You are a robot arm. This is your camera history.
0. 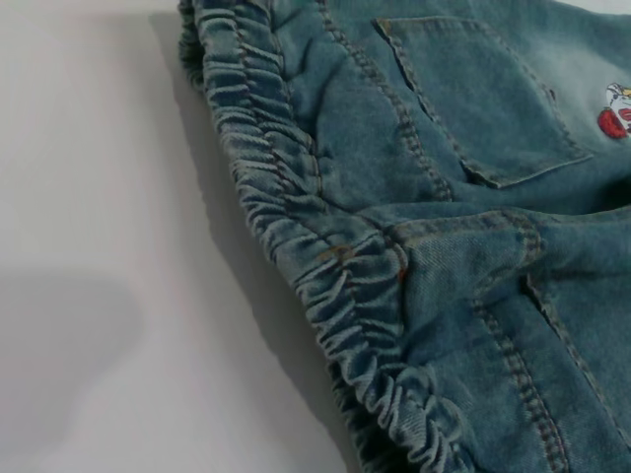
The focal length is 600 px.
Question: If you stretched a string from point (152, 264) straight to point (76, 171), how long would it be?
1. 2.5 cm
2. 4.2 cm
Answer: 2. 4.2 cm

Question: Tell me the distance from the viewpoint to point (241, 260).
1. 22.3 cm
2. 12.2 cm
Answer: 1. 22.3 cm

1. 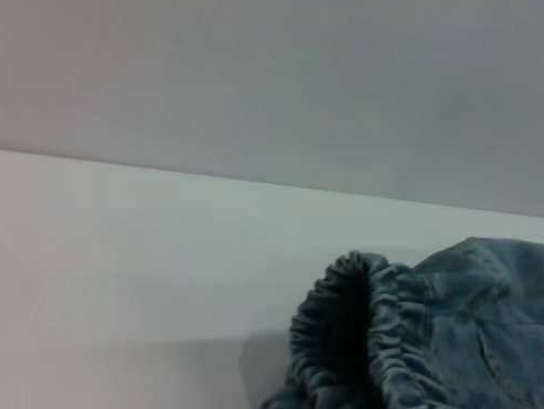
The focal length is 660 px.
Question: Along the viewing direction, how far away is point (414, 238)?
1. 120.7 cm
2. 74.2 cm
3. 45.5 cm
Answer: 3. 45.5 cm

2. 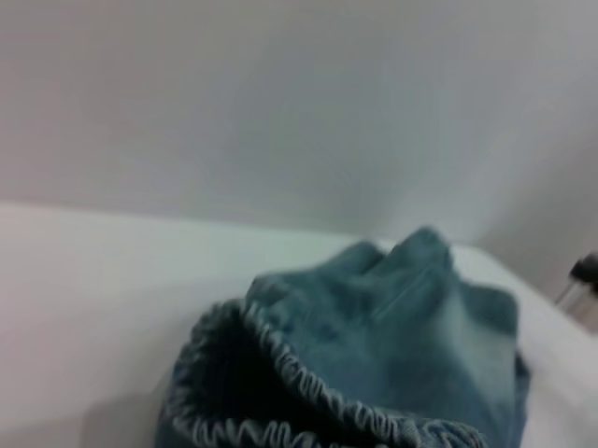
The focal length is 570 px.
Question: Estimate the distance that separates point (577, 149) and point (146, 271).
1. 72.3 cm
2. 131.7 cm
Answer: 1. 72.3 cm

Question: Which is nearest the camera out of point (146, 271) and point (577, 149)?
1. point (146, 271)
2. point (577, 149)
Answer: 1. point (146, 271)

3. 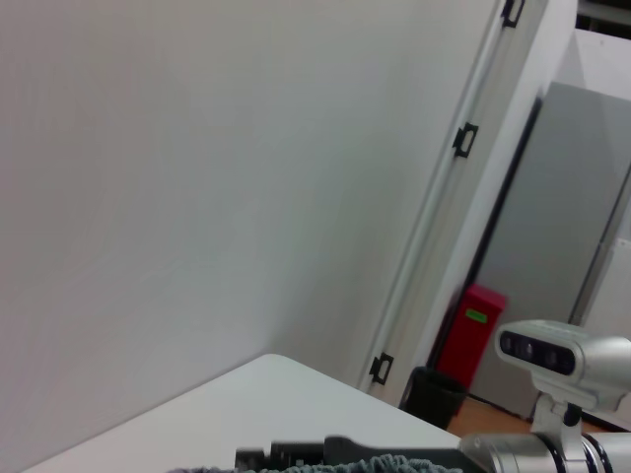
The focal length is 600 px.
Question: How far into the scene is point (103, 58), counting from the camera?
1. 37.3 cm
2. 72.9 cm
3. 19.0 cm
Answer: 1. 37.3 cm

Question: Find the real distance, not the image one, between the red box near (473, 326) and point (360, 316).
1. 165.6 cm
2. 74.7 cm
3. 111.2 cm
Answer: 1. 165.6 cm

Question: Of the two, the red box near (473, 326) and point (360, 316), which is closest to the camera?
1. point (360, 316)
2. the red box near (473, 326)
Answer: 1. point (360, 316)

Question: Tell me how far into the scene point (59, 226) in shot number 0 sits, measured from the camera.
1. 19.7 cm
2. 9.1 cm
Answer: 1. 19.7 cm

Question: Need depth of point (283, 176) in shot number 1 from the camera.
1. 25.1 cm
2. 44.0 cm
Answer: 2. 44.0 cm

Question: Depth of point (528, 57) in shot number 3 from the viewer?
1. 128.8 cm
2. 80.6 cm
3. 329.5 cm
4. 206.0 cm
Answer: 4. 206.0 cm

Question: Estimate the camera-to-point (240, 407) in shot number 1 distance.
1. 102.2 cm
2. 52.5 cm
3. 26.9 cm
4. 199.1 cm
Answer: 3. 26.9 cm

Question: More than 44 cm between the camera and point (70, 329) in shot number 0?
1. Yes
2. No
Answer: 2. No

